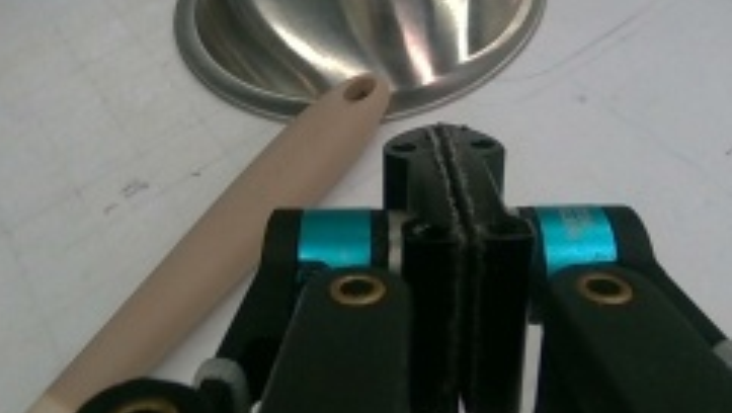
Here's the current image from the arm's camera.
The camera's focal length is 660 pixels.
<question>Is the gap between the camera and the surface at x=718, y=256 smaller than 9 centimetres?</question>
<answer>No.</answer>
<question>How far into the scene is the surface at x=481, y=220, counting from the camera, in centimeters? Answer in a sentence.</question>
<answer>Looking through the camera, the surface at x=481, y=220 is about 7.3 centimetres away.</answer>
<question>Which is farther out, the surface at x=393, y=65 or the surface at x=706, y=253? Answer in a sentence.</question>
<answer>Measured from the camera, the farther of the surface at x=393, y=65 and the surface at x=706, y=253 is the surface at x=393, y=65.</answer>
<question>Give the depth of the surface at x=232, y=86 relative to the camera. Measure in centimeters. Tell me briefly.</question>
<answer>The surface at x=232, y=86 sits 23.1 centimetres from the camera.</answer>
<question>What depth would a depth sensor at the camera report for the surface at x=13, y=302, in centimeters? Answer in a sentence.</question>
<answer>Along the camera's viewing axis, the surface at x=13, y=302 is 19.6 centimetres out.</answer>
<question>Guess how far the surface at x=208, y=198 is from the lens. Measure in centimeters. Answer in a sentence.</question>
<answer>The camera is separated from the surface at x=208, y=198 by 20.9 centimetres.</answer>
